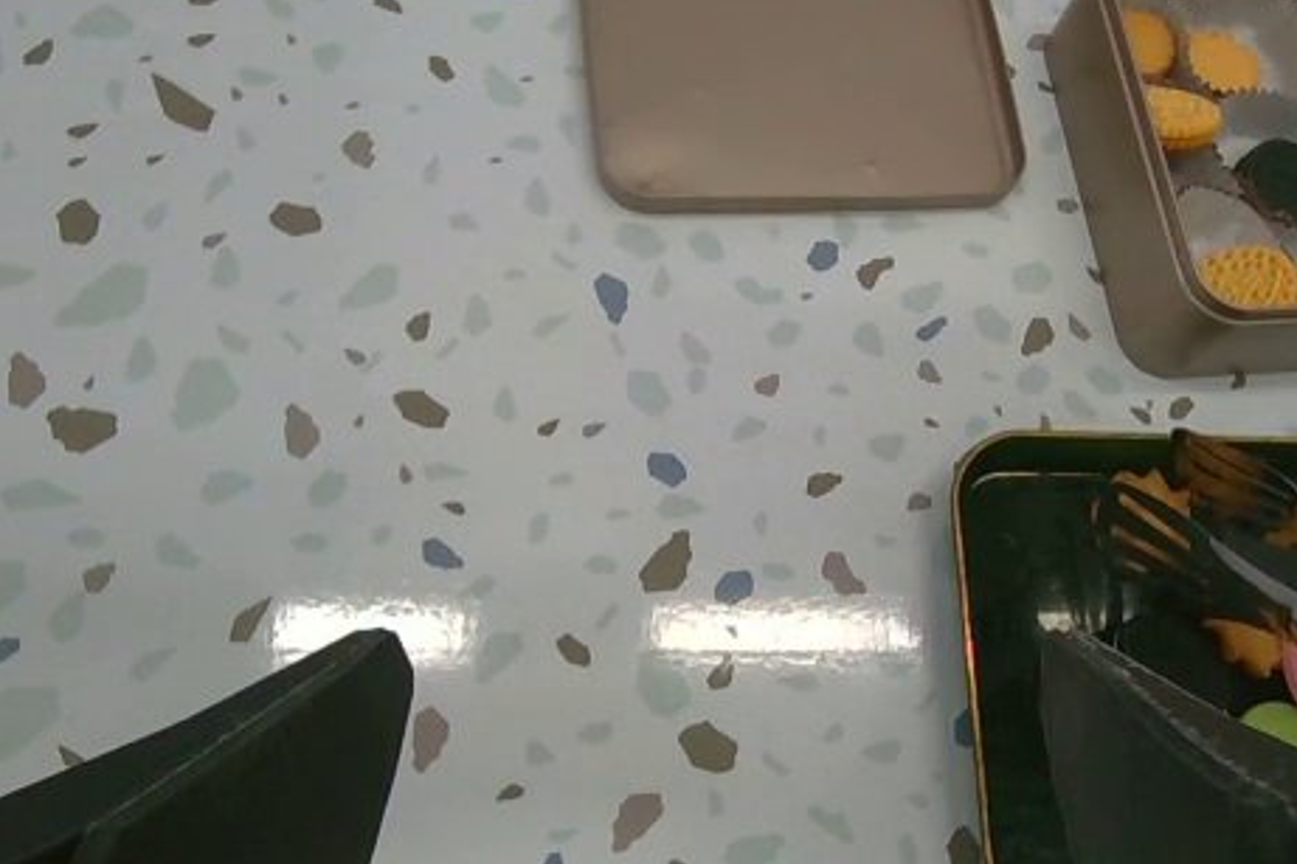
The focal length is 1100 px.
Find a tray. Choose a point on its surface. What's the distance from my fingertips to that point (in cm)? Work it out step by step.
Where the fingertips would meet: at (719, 652), depth ~ 14.8 cm
Tray: at (791, 40), depth ~ 48.4 cm
Ahead = object depth - fingertip depth = 48.4 - 14.8 = 33.6 cm
Right of the fingertips ~ 1.3 cm
Down from the fingertips ~ -21.4 cm
Total distance = sqrt(ahead**2 + right**2 + down**2) = sqrt(33.6**2 + 1.3**2 + (-21.4)**2) = 39.9 cm
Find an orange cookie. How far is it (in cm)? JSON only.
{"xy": [1247, 277], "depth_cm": 45.5}
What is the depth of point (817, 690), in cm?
39.3
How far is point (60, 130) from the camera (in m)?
0.41
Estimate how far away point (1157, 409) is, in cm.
45.7
